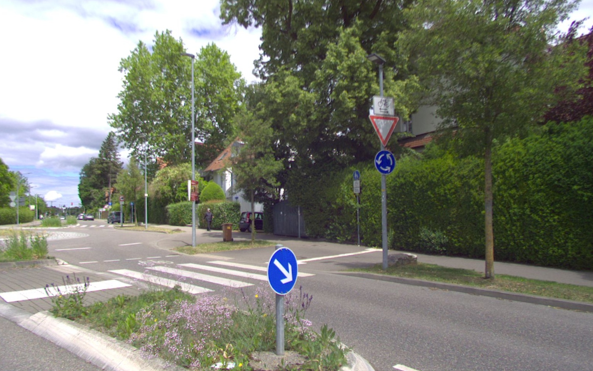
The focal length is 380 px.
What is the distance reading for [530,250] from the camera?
1116 cm

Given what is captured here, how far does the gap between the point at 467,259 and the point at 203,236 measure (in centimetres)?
1712

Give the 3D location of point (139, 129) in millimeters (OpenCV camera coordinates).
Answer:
(-19900, -6953, 47629)

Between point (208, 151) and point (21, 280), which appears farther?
point (208, 151)

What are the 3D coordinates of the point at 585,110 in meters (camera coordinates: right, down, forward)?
(7.92, -2.00, 11.35)

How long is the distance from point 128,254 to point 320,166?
1023 centimetres

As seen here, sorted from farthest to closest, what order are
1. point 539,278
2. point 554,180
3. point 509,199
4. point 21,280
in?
point 509,199, point 554,180, point 539,278, point 21,280

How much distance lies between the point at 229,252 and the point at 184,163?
3602cm

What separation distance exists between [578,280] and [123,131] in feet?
162

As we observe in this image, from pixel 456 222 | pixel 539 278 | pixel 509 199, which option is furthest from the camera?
pixel 456 222

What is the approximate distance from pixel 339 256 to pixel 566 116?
772 centimetres

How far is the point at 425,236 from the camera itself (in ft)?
45.3

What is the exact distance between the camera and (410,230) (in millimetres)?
14575

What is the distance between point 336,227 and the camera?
18.2 meters

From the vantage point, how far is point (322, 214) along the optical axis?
1890 centimetres

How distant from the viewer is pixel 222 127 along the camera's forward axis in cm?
4974

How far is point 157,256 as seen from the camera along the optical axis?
1315 cm

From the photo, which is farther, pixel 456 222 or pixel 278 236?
pixel 278 236

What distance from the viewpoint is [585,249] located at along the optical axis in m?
10.1

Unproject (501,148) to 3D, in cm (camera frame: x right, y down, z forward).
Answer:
(424, -74, 839)

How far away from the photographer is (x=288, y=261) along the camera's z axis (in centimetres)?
1164

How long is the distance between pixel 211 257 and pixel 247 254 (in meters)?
1.45

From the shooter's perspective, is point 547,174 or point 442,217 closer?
point 547,174
